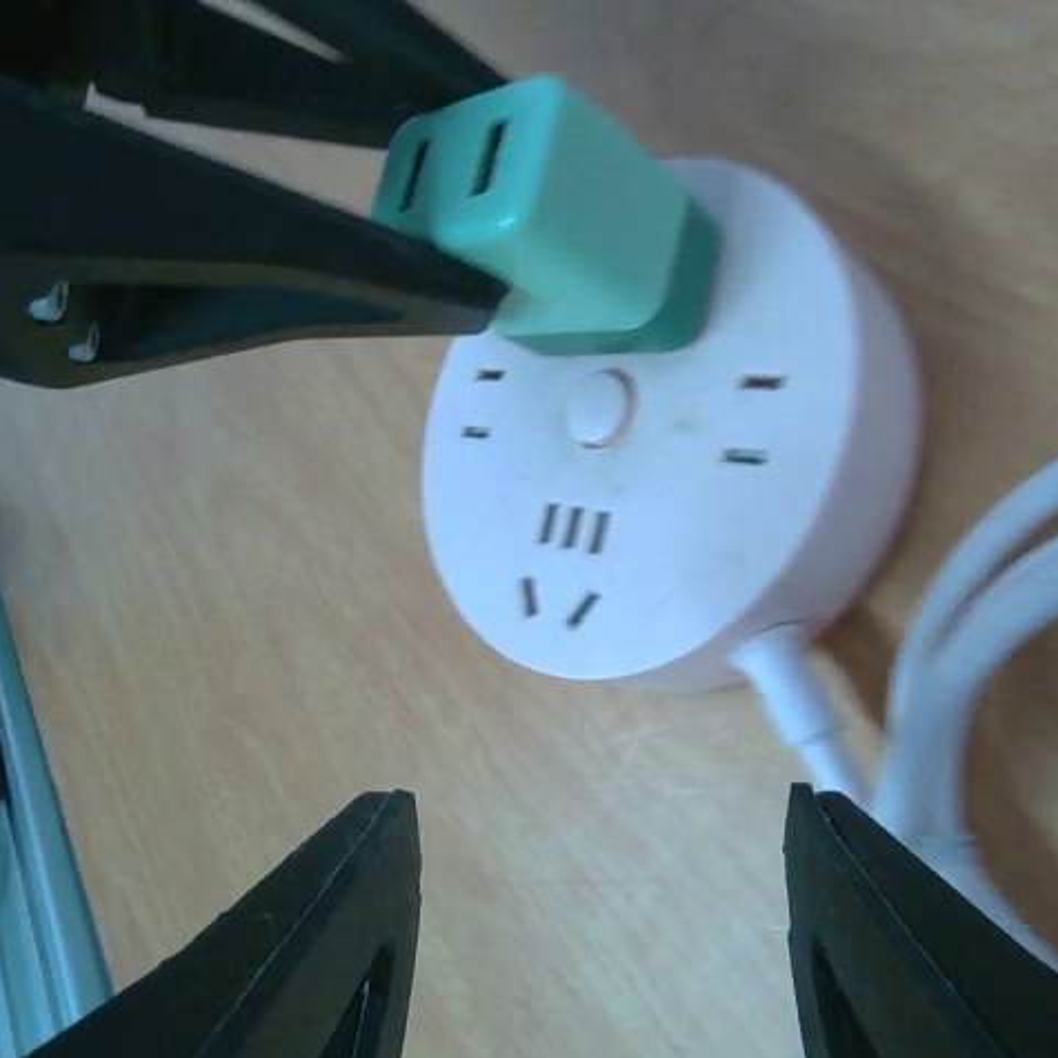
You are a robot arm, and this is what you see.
[request] Is the green adapter located at [521, 178] or is the white adapter located at [639, 512] the farther one from the camera?
[reply] the white adapter
[request] From end to end, how long is the green adapter located at [521, 178] in cm?
[reply] approx. 5.5 centimeters
[request] Do you know how wide the green adapter located at [521, 178] is in cm?
[reply] approx. 2.8 centimeters
